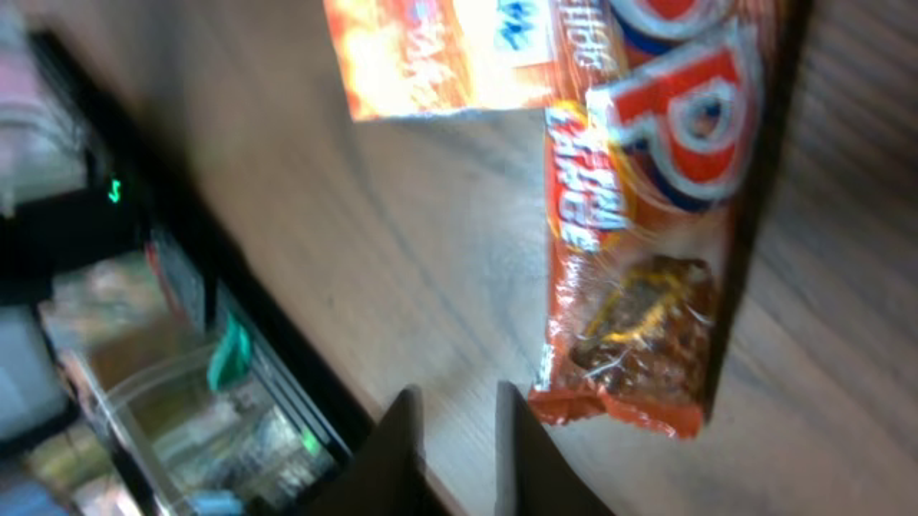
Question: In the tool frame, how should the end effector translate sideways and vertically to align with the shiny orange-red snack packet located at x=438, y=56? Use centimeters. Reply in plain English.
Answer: To line the gripper up with the shiny orange-red snack packet located at x=438, y=56 in its own frame, it should move 0.4 cm left and 6.8 cm up.

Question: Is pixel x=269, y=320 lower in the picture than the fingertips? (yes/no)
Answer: No.

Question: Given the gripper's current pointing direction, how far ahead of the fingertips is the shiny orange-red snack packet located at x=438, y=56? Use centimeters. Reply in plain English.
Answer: Counting only the direction the gripper points, the shiny orange-red snack packet located at x=438, y=56 is ahead of the jaw tips by 5.3 cm.

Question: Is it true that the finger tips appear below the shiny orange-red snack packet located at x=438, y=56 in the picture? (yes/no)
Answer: Yes.

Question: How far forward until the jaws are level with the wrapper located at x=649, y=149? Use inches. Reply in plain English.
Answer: Moving straight along its axis, the tool tip reaches the level of the wrapper located at x=649, y=149 after 0.8 in.

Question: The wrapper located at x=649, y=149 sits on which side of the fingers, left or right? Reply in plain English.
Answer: For alignment with the wrapper located at x=649, y=149, the direction of travel is right.

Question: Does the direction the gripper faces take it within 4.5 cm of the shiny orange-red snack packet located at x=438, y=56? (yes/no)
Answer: no

